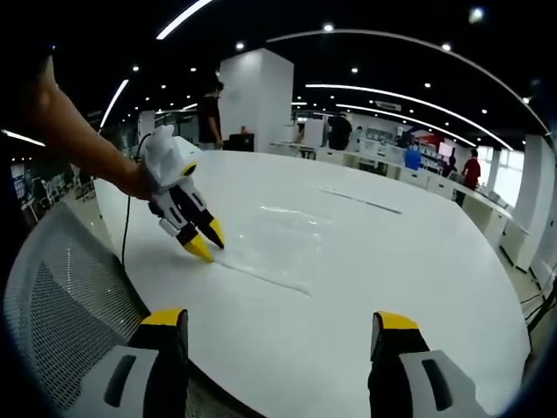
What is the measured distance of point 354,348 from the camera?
0.460ft

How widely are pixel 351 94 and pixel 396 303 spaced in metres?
5.498

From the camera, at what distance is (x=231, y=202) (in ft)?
1.573

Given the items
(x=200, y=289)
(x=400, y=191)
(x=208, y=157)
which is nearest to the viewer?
(x=200, y=289)

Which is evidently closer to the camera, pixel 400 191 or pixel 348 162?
pixel 400 191

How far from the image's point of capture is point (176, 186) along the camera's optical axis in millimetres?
248

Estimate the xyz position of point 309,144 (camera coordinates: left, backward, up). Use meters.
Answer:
(-0.407, -2.310, 0.855)

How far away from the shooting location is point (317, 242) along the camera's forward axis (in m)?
0.326

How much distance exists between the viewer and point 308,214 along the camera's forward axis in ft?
1.416

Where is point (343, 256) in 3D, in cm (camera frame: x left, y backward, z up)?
(-11.0, -28.9, -7.9)

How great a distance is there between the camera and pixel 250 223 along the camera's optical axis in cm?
38.1

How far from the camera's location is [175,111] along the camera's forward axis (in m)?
4.189

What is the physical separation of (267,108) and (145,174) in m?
2.708

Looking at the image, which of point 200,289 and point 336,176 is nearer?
point 200,289

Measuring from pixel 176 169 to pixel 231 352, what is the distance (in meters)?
0.214

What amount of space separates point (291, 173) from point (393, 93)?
4606 mm

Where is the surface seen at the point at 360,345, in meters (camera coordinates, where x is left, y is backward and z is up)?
(-0.088, -0.142, -0.143)

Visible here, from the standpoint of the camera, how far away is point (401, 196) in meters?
0.646

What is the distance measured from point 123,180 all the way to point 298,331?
30.0cm

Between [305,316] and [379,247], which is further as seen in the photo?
[379,247]

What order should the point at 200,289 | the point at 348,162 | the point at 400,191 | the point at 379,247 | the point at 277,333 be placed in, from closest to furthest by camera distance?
the point at 277,333 → the point at 200,289 → the point at 379,247 → the point at 400,191 → the point at 348,162

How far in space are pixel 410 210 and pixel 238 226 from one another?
548mm

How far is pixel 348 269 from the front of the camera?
0.852 feet
